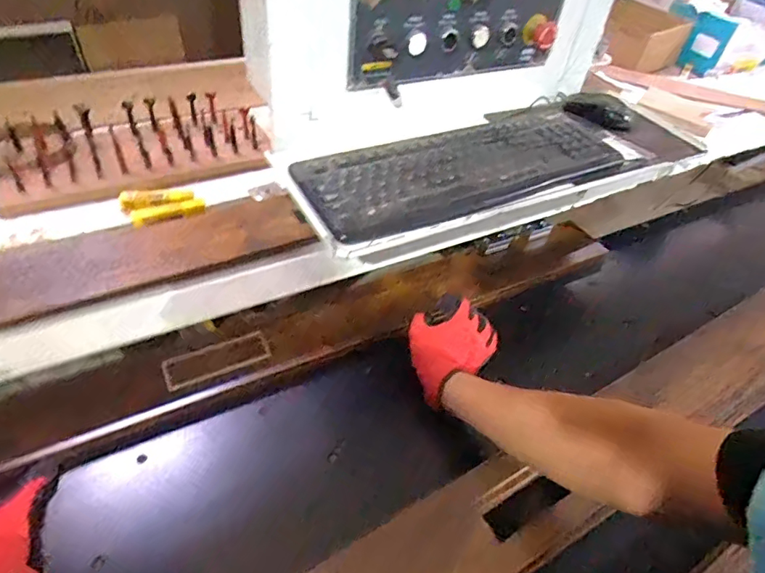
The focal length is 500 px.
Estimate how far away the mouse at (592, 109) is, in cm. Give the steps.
Opposite edges: (564, 99), (630, 127)
Physical size ~ 11.4 cm
Size in the image = sqrt((630 - 564)**2 + (127 - 99)**2) = 72 px
Depth = focal length * physical size / size in the image = 500 * 11.4 / 72 = 79.2 cm
